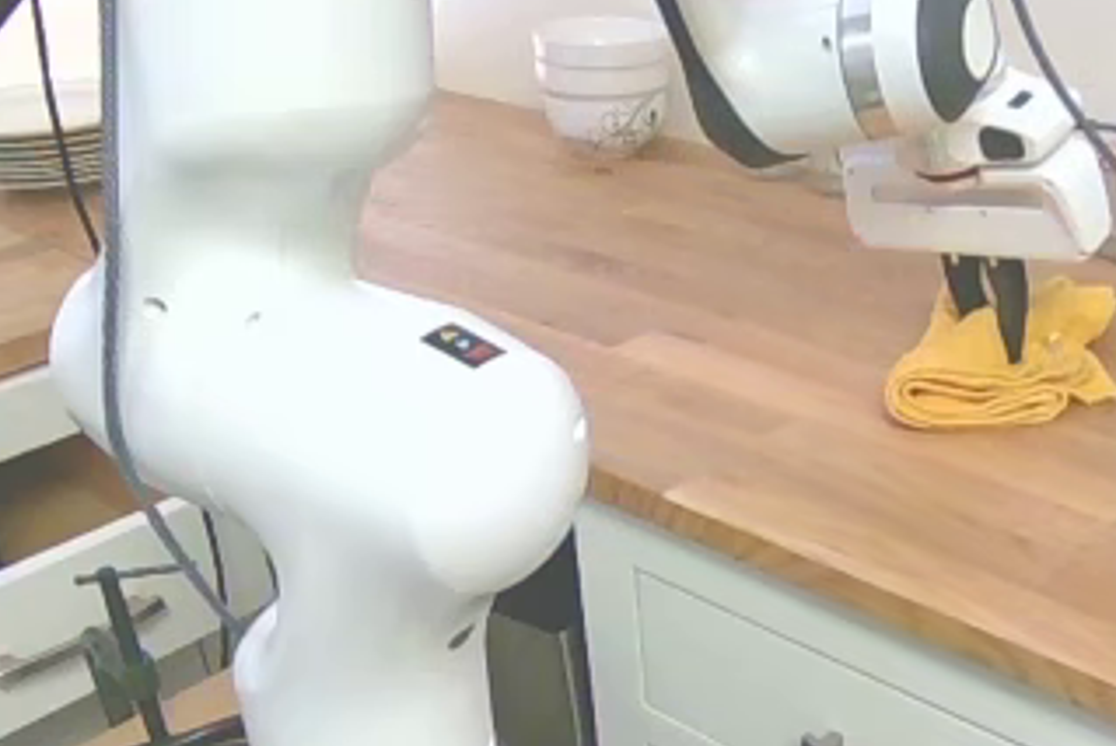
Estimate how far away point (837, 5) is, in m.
0.785
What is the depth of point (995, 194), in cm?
92.4
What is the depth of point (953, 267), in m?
0.996
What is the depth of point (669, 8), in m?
0.765
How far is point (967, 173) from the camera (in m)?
0.917
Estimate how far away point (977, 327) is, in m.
1.020
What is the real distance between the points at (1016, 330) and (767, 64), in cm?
30.7
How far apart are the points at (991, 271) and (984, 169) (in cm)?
9.3
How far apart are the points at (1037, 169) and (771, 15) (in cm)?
19.8
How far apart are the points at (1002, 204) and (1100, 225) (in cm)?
6.7
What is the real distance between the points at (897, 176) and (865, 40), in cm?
19.5
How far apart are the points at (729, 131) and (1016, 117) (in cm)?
18.8
